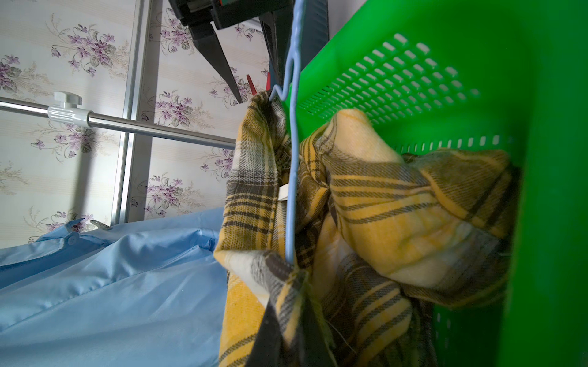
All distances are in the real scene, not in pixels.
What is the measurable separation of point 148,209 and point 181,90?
339 millimetres

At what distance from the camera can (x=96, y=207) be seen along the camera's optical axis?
55.3cm

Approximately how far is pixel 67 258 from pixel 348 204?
41.0 centimetres

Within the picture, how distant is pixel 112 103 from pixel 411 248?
74.3 cm

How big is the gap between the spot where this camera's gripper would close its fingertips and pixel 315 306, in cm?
2.0

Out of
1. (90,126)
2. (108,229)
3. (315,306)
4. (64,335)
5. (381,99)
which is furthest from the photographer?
(108,229)

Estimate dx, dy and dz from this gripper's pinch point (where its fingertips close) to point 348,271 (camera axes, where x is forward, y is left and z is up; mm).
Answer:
(51, -41, -10)

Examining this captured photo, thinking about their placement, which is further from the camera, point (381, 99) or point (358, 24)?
point (381, 99)

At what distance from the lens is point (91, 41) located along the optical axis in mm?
538

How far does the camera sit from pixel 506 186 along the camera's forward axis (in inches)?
4.04

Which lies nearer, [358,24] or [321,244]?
[358,24]

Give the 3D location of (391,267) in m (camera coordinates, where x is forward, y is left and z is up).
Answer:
(0.123, -0.060, -0.049)

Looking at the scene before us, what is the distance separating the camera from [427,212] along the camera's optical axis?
0.109m

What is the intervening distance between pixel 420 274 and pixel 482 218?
0.043 metres

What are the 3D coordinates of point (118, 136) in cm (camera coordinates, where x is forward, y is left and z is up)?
(56.5, 47.2, 11.4)

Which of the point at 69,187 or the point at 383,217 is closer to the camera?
the point at 383,217

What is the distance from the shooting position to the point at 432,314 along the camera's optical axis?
0.460ft

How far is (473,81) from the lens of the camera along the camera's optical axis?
11.1cm

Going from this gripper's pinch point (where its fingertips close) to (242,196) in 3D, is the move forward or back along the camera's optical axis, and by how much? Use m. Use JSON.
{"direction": "forward", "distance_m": 0.030}

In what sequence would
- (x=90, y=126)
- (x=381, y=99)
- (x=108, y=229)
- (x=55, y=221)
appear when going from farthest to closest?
(x=55, y=221), (x=108, y=229), (x=90, y=126), (x=381, y=99)

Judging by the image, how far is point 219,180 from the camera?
0.647m

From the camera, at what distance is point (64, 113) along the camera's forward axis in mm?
330

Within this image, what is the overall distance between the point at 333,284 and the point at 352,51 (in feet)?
0.482

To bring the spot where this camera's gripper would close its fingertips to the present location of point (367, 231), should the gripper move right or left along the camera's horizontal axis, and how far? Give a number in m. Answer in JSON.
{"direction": "right", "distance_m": 0.046}

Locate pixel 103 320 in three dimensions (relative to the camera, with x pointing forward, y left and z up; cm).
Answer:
(20.3, 18.4, -12.9)

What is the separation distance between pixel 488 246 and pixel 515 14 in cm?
9.4

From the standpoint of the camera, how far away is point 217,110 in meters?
0.646
